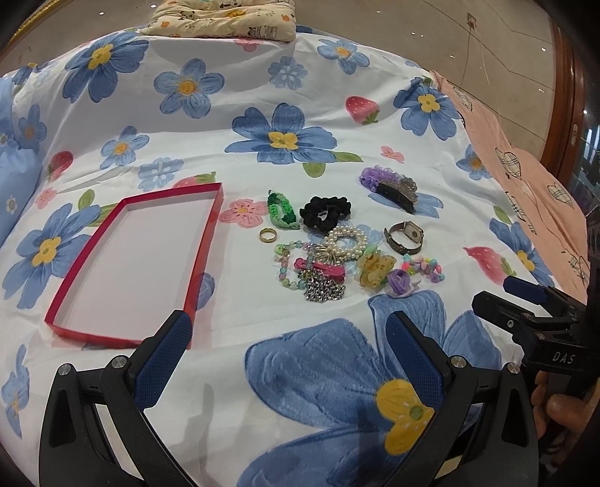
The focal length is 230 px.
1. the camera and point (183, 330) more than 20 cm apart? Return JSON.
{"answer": false}
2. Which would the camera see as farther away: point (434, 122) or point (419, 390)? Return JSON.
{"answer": "point (434, 122)"}
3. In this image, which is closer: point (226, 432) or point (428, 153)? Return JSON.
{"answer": "point (226, 432)"}
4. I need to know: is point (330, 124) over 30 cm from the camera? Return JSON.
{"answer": true}
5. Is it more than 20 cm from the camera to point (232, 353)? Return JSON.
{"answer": false}
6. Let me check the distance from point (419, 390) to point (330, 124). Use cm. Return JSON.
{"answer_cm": 67.5}
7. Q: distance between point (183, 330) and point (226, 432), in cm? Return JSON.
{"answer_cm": 9.3}
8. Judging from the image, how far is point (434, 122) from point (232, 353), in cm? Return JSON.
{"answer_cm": 81.7}
